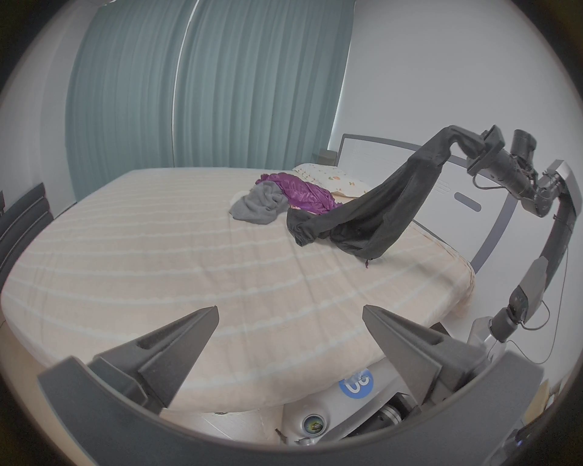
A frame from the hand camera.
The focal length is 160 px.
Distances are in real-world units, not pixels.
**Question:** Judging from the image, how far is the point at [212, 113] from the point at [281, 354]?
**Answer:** 180.7 centimeters or so.

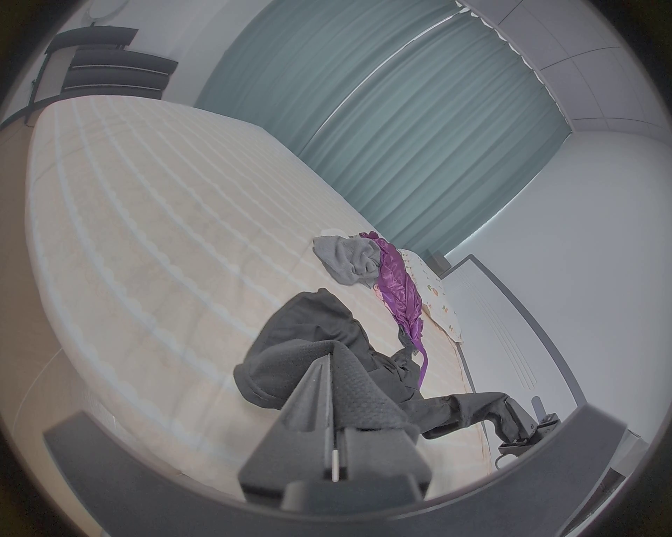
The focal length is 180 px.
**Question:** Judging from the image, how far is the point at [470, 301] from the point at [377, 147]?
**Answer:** 140.3 centimeters or so.

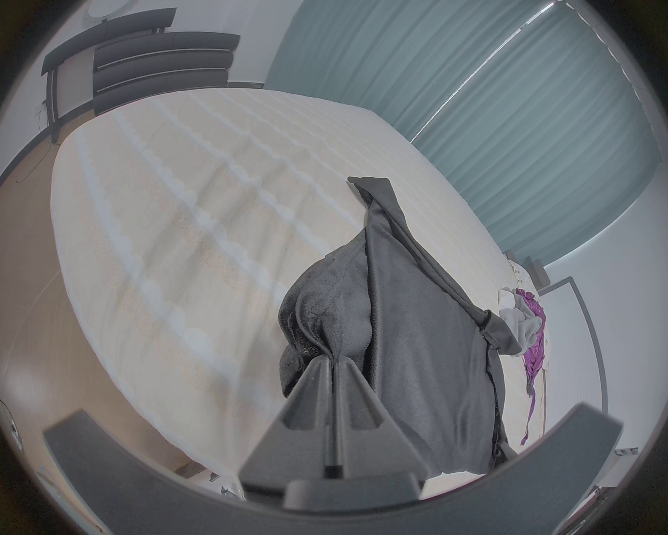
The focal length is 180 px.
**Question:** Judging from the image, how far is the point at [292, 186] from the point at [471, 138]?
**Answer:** 154.7 centimeters or so.

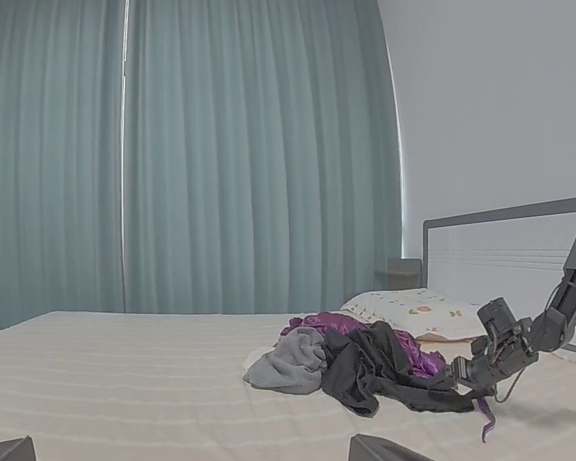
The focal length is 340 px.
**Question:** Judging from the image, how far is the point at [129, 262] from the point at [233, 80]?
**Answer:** 127.5 centimeters or so.

